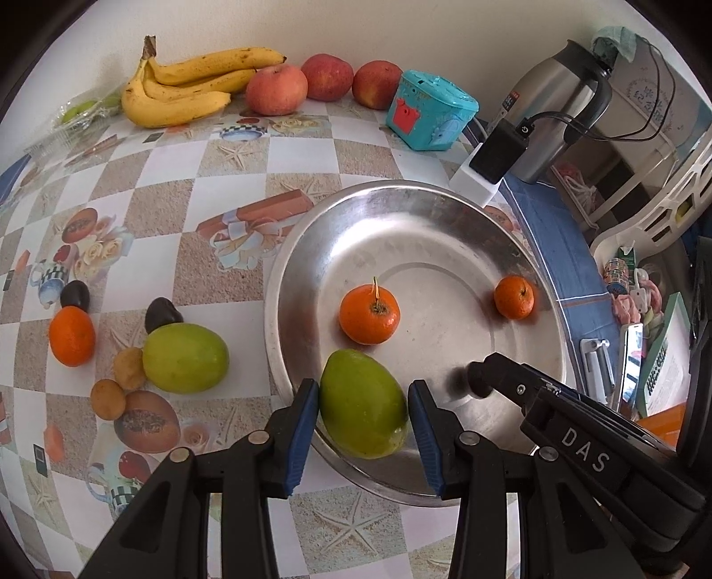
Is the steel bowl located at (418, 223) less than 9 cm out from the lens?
no
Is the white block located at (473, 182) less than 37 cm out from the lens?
yes
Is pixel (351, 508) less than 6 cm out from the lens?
no
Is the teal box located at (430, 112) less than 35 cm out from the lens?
yes
